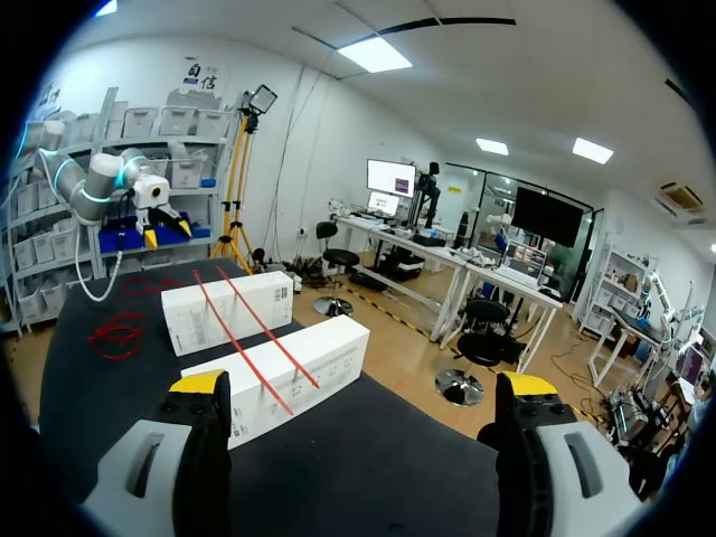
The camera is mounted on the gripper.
> Find the distance between the spot at pixel x=385, y=166 and the camera. Answer in feet.
7.7
> Find the distance between the spot at pixel x=533, y=324 and the camera. Answer in feet.
8.7
> Find the distance between the spot at pixel x=350, y=327 and the camera. Answer in feet.
1.2
> Find the distance between the spot at pixel x=253, y=131 and the camera. Answer in feet.
5.5
> Find the distance between the spot at pixel x=454, y=166 and the camera. Answer in feet.
16.8
> Find the distance between the spot at pixel x=401, y=250 and the camera. Answer in feet.
11.1
> How much is the distance from the spot at pixel x=454, y=166 to the spot at pixel x=526, y=314 in feet?
13.0
